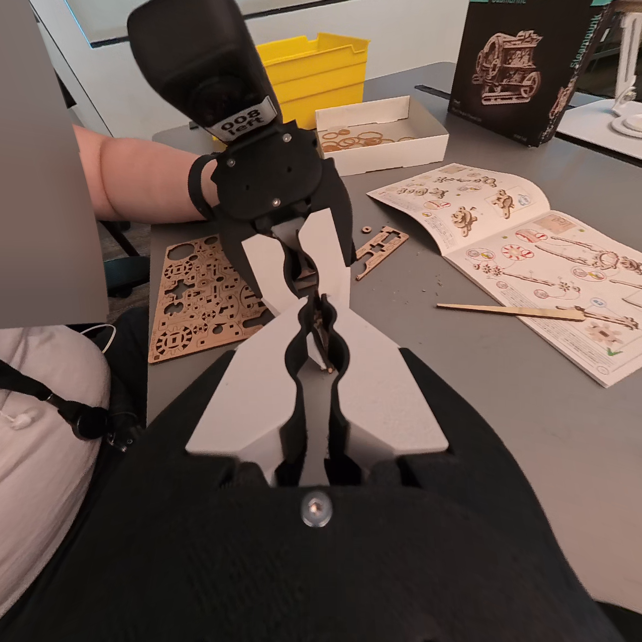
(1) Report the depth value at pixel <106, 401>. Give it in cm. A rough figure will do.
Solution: 32 centimeters
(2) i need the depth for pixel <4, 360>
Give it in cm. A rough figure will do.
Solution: 25 centimeters
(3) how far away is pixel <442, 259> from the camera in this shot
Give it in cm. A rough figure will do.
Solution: 26 centimeters
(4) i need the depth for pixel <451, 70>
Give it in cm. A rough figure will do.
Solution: 65 centimeters
